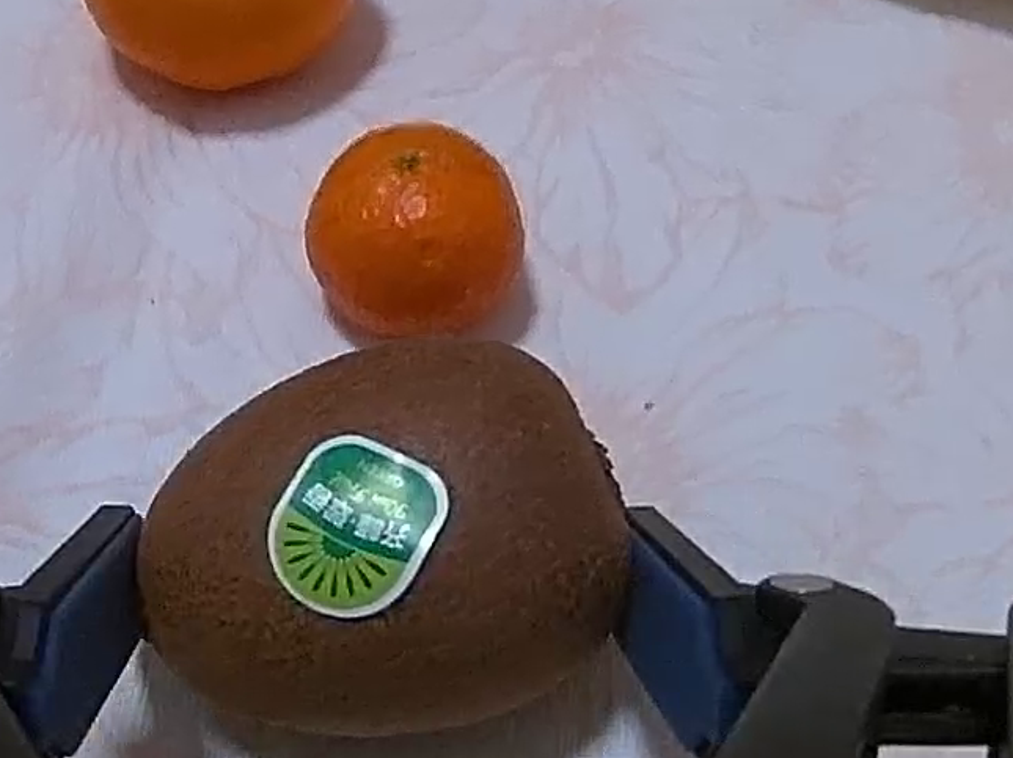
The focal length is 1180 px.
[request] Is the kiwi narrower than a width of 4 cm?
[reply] no
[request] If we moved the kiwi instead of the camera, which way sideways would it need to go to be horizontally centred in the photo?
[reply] right
